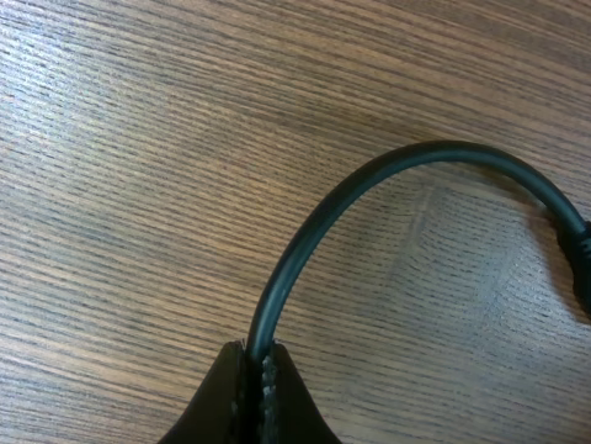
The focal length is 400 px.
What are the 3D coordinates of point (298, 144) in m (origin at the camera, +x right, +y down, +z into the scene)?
(0.001, -0.024, 0.124)

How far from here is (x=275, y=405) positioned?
0.065 meters

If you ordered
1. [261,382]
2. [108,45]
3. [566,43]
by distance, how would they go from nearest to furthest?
[261,382] < [108,45] < [566,43]

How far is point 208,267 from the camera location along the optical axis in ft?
0.412

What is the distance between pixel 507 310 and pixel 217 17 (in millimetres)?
136

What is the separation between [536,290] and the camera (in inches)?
5.78

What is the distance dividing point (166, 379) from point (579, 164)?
0.155 m

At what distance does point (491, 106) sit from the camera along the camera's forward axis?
0.434ft

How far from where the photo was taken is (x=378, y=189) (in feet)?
0.429

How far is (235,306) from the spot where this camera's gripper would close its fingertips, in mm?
37

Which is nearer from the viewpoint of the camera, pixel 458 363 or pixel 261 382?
pixel 261 382

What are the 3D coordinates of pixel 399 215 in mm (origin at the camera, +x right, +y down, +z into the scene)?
(33, -2, 134)

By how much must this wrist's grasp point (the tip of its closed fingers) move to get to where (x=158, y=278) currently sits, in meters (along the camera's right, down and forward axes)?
(-0.034, -0.016, 0.029)

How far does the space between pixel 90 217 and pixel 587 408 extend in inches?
7.51

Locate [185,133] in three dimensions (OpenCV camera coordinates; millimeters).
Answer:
(-33, -26, 118)

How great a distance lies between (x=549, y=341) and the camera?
151 mm

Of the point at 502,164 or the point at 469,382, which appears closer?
the point at 502,164

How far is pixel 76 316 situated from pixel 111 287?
15mm

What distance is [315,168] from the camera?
0.414 ft

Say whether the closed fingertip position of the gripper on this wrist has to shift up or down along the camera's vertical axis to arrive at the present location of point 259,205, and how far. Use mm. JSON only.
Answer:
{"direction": "up", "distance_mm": 39}

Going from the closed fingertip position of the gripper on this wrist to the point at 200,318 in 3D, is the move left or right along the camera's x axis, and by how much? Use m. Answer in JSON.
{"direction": "left", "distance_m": 0.021}

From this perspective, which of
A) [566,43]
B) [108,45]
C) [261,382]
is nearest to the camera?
[261,382]

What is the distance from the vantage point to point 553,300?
14.9cm

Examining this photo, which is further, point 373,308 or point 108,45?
point 373,308

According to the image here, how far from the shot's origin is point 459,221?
0.451 ft

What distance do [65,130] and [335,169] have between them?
0.082m
